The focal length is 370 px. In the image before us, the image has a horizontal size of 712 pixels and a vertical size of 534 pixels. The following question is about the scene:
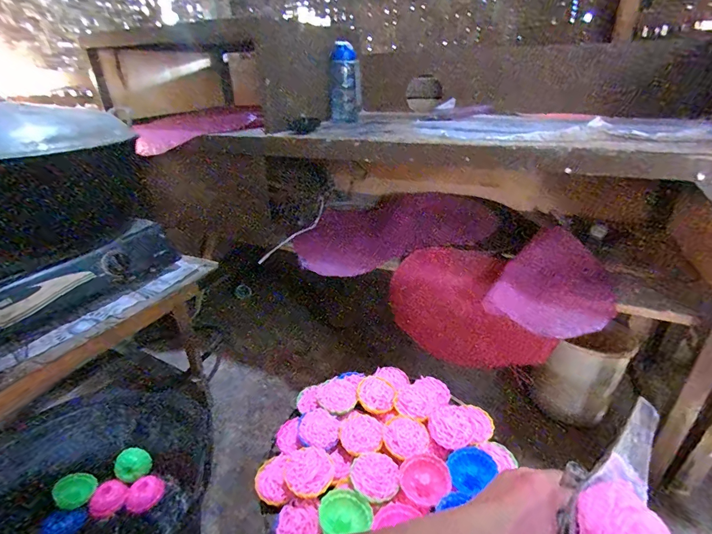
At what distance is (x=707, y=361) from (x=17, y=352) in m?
1.243

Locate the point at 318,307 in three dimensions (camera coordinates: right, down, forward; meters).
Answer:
(-0.132, 0.143, 1.294)

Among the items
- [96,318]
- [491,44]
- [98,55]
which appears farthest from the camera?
[491,44]

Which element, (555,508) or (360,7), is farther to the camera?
(360,7)

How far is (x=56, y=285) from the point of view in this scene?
724mm

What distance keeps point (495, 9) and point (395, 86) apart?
0.382 metres

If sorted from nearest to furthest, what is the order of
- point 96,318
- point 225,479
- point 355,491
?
point 355,491 → point 96,318 → point 225,479

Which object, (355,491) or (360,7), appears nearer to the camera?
(355,491)

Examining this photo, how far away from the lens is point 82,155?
69.9cm

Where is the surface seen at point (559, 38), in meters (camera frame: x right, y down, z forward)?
(0.602, -0.676, 1.094)

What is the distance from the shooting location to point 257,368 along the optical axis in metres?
1.277

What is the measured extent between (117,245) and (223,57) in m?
1.000

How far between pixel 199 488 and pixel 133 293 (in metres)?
0.499

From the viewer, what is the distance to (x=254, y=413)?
3.674 ft

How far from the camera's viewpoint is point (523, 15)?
111.3 cm

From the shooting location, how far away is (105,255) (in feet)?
2.638

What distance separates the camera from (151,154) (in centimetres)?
97.1

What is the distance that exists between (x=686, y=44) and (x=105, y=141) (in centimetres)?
143.7

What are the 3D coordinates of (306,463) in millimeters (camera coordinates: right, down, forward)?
(-62, 246, 463)

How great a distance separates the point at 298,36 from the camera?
1572 mm

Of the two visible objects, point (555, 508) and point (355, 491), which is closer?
point (555, 508)

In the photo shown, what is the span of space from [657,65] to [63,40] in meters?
1.770

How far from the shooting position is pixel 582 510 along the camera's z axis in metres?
0.248
